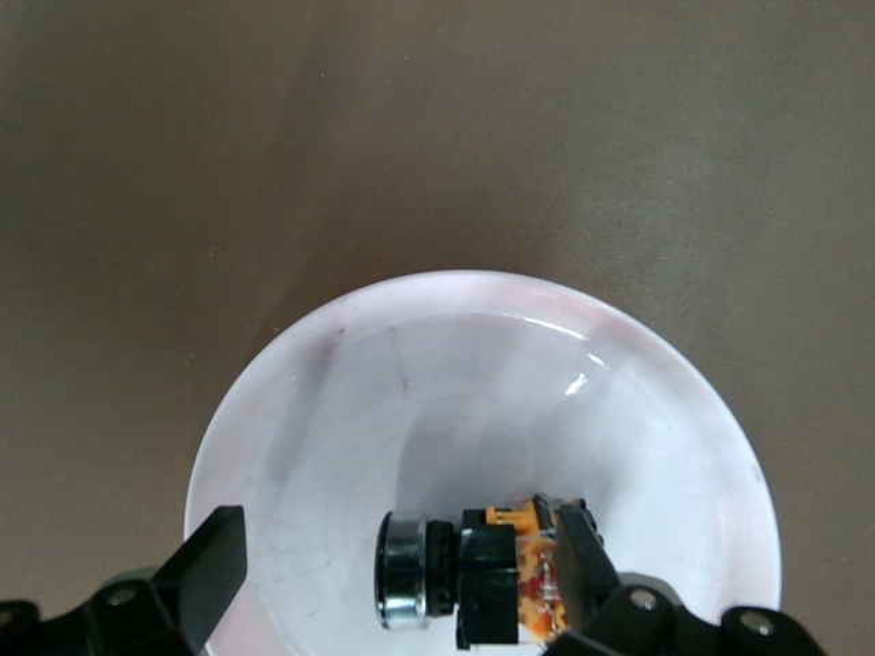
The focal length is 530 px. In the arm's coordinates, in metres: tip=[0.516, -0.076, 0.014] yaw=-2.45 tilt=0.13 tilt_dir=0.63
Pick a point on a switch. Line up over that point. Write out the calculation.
Switch: pixel (491, 586)
Where the gripper would land: (407, 519)
Gap right in the image: about 0.026 m
Gap up in the image: about -0.014 m
Image right, in the arm's axes = (cos(yaw), sin(yaw)) = (cos(-2.45), sin(-2.45)) = (-0.770, -0.638)
Image up, in the arm's axes = (-sin(yaw), cos(yaw)) = (0.638, -0.770)
Move = gap right * image right + gap up * image up = 0.026 * (-0.770, -0.638) + (-0.014) * (0.638, -0.770) = (-0.029, -0.006) m
Goal = tip + move = (0.516, -0.076) + (-0.029, -0.006) = (0.487, -0.082) m
Length of the move = sqrt((-0.029)^2 + (-0.006)^2) = 0.030 m
Lined up already (within 0.02 m)? 0.030 >= 0.02, so no
